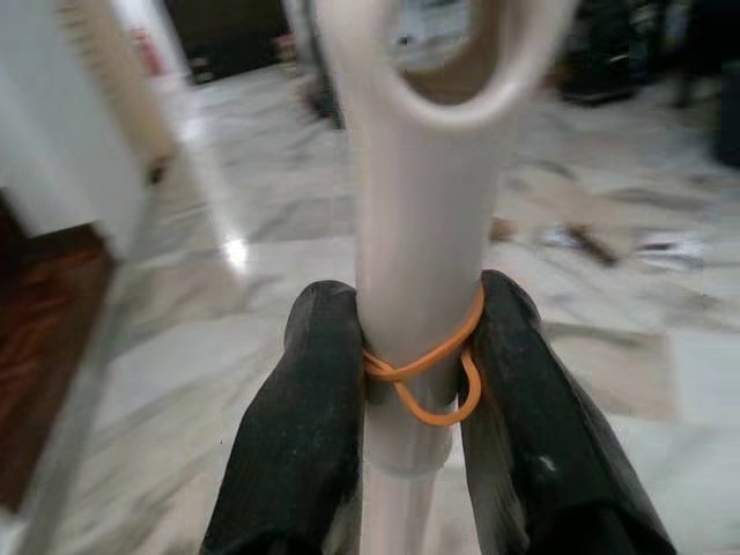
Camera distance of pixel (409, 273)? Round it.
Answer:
7 centimetres or so.
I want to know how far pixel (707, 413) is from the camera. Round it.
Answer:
Looks like 88 centimetres.
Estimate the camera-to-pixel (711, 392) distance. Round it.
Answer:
Looks like 90 centimetres.
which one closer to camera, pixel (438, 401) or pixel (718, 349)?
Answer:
Pixel (438, 401) is closer to the camera.
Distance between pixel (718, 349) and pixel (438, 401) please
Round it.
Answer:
Best guess: 112 centimetres.
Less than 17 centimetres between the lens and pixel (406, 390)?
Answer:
Yep.
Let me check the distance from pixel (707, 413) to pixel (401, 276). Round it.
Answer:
My estimate is 104 centimetres.
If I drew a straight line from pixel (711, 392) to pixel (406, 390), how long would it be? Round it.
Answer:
Around 106 centimetres, point to point.
